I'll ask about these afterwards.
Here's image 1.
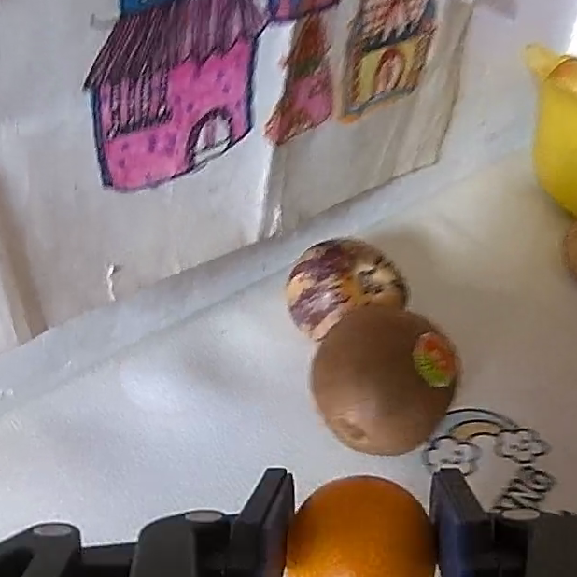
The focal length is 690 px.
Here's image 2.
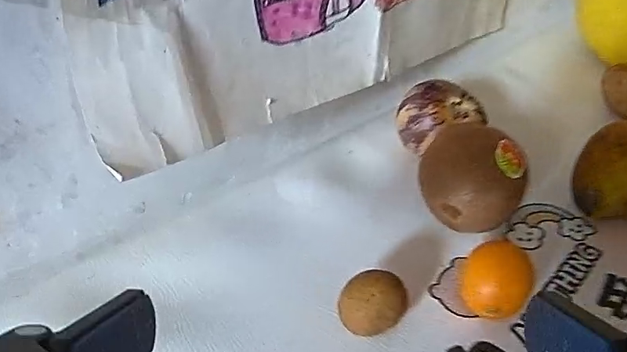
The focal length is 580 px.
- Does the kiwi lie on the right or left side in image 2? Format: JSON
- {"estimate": "right"}
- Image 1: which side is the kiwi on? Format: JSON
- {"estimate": "right"}
